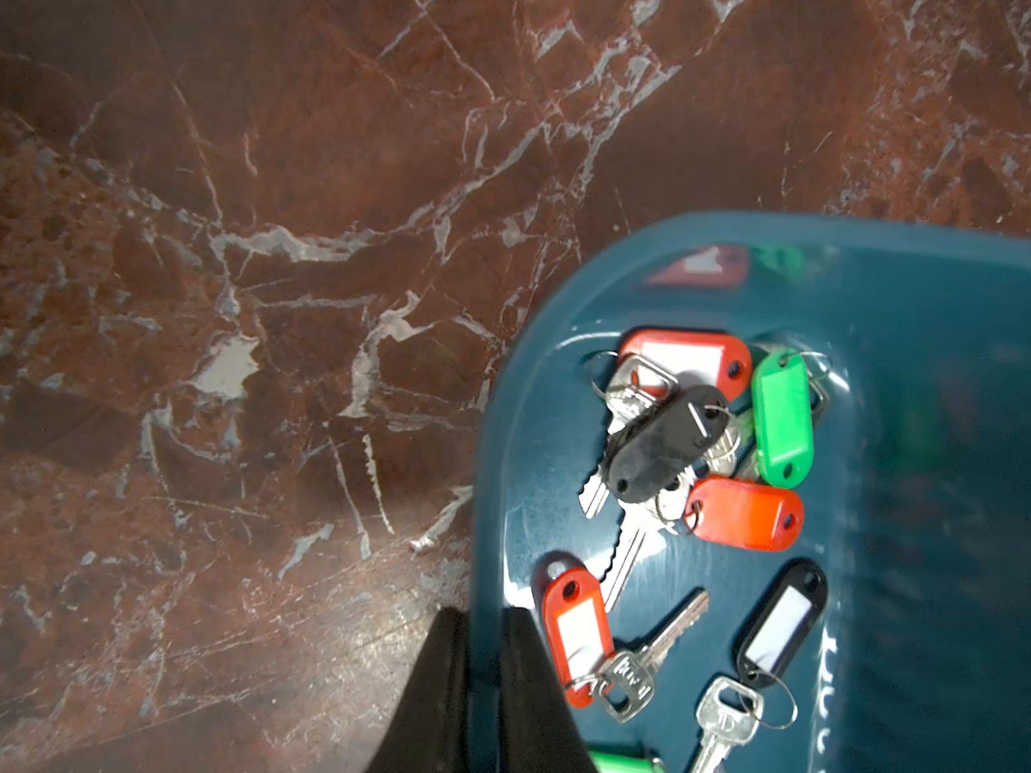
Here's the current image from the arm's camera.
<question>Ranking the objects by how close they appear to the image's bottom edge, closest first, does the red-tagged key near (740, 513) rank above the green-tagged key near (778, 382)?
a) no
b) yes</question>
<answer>b</answer>
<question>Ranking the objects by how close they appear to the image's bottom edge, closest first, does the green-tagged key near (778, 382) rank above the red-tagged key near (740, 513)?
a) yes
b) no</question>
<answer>b</answer>
